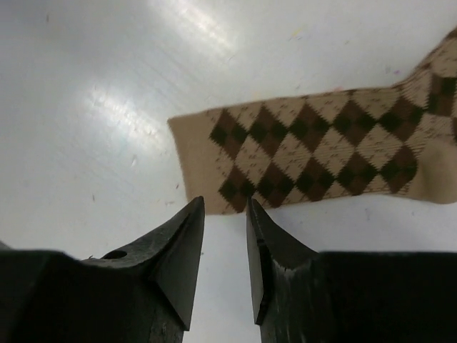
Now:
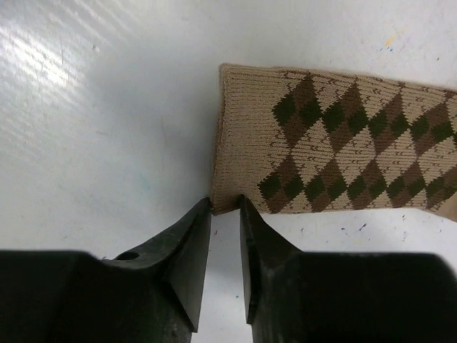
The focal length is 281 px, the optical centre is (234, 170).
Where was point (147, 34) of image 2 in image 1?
[123, 46]
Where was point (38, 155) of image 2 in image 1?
[65, 120]
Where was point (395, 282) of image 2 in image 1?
on the gripper
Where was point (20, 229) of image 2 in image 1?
[52, 170]
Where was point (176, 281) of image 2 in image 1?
on the gripper
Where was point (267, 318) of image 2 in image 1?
on the gripper
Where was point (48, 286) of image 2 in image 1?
on the gripper
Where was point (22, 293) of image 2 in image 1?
on the gripper
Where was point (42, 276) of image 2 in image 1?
on the gripper
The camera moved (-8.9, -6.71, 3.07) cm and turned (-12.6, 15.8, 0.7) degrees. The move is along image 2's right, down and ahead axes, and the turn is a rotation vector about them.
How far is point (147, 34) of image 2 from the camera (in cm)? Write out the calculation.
Same point in image 1: (123, 46)
Lens distortion: small
Corrected for the turn = (123, 46) rotated by (12.6, -15.8, -0.7) degrees = (-12, -70)
Shift in x = -12 − 147 = -159 px
Pixels from centre = -12 − 234 = -246 px
Depth = (focal length × move right − pixels from centre × move ahead) ÷ shift = (281 × (-8.9) − (-246) × 3.07) ÷ (-159) = (-2500.9 − (-755.22)) ÷ (-159) = -1745.68 ÷ (-159) = 11.0 cm
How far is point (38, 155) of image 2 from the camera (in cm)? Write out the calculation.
Same point in image 1: (65, 120)
Lens distortion: small
Corrected for the turn = (65, 120) rotated by (12.6, -15.8, -0.7) degrees = (-88, 32)
Shift in x = -88 − 38 = -126 px
Pixels from centre = -88 − 234 = -322 px
Depth = (focal length × move right − pixels from centre × move ahead) ÷ shift = (281 × (-8.9) − (-322) × 3.07) ÷ (-126) = (-2500.9 − (-988.54)) ÷ (-126) = -1512.36 ÷ (-126) = 12.0 cm
